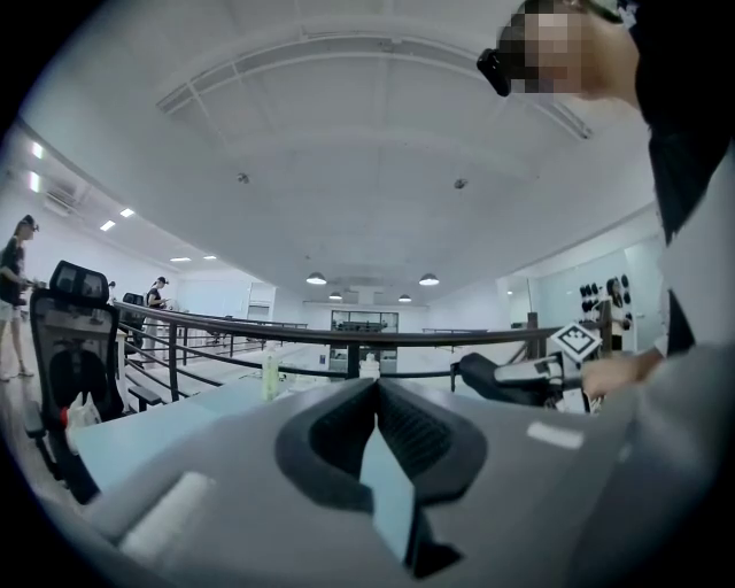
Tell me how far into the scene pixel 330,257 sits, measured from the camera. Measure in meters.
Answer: 5.603 meters or so.
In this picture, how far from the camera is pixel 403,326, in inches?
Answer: Around 294.3 inches.
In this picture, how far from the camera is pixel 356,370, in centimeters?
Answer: Its depth is about 91.5 centimeters.
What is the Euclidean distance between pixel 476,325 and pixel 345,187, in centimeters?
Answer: 491.4 centimeters
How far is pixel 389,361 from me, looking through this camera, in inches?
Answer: About 331.0 inches.
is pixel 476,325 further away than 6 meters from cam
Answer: no
